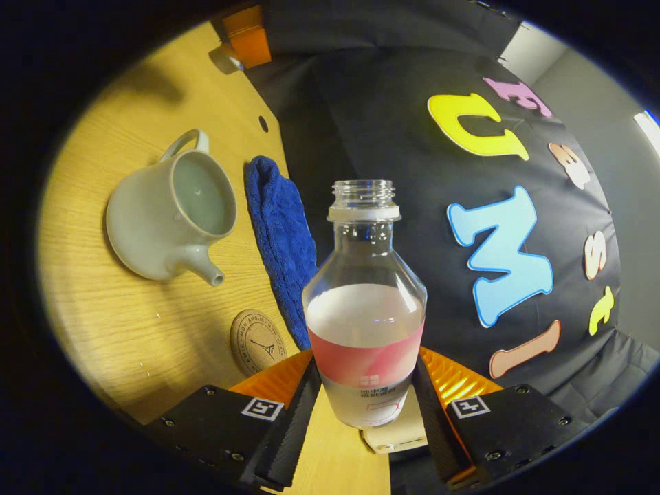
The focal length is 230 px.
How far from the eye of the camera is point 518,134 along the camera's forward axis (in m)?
0.47

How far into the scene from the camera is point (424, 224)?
49.7 centimetres

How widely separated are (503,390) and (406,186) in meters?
0.54

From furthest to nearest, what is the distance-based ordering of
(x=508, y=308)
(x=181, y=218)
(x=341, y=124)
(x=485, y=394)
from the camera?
(x=341, y=124), (x=508, y=308), (x=181, y=218), (x=485, y=394)

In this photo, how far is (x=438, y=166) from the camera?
50.5 centimetres

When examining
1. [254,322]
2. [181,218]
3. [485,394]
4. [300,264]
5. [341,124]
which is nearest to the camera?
[485,394]

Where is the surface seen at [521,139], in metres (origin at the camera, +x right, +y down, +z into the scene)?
(0.654, -0.455, 0.469)

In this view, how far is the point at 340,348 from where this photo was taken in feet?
0.27

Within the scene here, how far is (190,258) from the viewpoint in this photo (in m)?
0.10

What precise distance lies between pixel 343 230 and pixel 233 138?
14.64 inches

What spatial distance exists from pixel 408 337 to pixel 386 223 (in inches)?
2.15

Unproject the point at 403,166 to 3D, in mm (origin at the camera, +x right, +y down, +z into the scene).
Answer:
(184, -243, 522)

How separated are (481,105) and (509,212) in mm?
477

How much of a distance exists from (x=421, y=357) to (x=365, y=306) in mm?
69

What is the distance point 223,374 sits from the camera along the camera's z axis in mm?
141

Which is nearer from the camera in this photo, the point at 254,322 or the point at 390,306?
the point at 390,306

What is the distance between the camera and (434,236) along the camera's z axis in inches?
19.26

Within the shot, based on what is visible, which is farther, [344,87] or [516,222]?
[344,87]

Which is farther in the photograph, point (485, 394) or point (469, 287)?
point (469, 287)

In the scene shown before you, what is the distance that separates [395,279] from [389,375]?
0.05 metres

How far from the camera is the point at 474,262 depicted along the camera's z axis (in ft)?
1.52

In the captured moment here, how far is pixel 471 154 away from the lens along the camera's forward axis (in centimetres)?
49.3

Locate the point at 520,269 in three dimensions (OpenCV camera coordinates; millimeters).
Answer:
(512, 65, 436)
